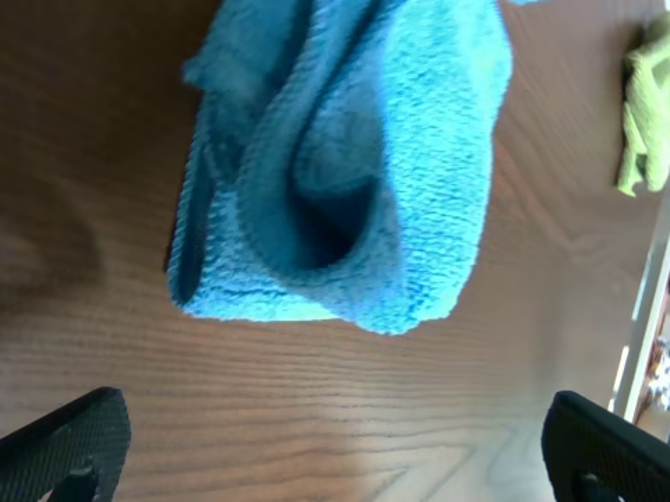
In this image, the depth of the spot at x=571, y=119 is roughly 38 centimetres.
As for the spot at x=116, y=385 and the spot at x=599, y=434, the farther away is the spot at x=116, y=385.
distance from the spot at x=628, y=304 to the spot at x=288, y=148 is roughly 87 centimetres
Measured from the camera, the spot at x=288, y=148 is 11 centimetres away.
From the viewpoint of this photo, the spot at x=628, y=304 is 79 centimetres away.
